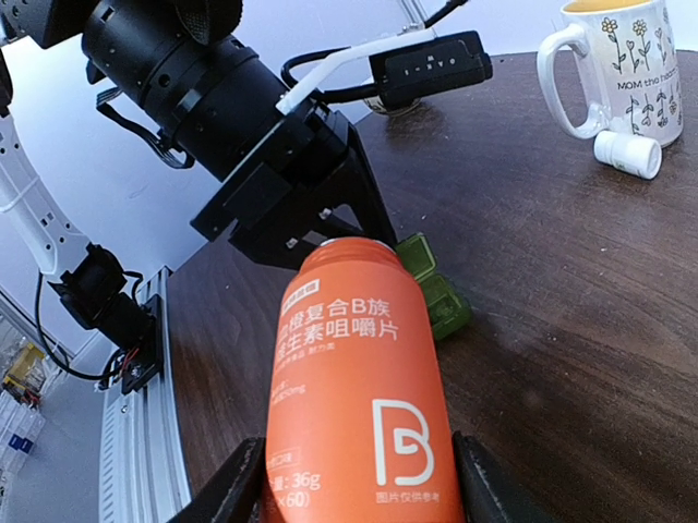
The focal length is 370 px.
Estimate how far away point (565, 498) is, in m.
0.12
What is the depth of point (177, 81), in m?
0.14
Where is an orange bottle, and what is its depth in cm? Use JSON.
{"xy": [360, 451], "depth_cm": 6.9}
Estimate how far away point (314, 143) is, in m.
0.15
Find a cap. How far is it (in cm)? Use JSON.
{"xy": [634, 155], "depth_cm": 20.3}
